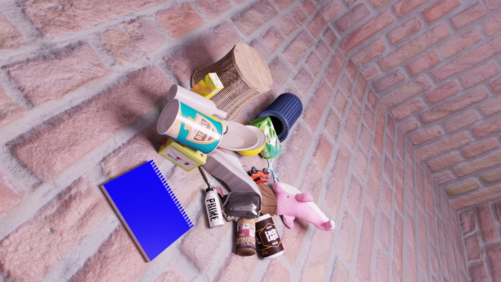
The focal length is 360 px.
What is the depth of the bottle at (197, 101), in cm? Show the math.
Edge pixels: (168, 92), (227, 113)
Physical size across the line of sight ≈ 18.7 cm
Size in pixels = √((227 - 168)² + (113 - 92)²) = 63 px
Depth = focal length · physical size / size in pixels = 360 · 18.7 / 63 = 106.9 cm
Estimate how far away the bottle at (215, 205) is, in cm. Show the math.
Edge pixels: (209, 187), (217, 226)
Physical size across the line of sight ≈ 11.6 cm
Size in pixels = √((217 - 209)² + (226 - 187)²) = 40 px
Depth = focal length · physical size / size in pixels = 360 · 11.6 / 40 = 104.4 cm
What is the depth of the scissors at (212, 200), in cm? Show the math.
Edge pixels: (201, 165), (214, 226)
Physical size across the line of sight ≈ 19.2 cm
Size in pixels = √((214 - 201)² + (226 - 165)²) = 62 px
Depth = focal length · physical size / size in pixels = 360 · 19.2 / 62 = 111.5 cm
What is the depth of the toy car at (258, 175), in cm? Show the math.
Edge pixels: (247, 173), (269, 173)
Physical size across the line of sight ≈ 7.6 cm
Size in pixels = 269 - 247 = 22 px
Depth = focal length · physical size / size in pixels = 360 · 7.6 / 22 = 124.4 cm
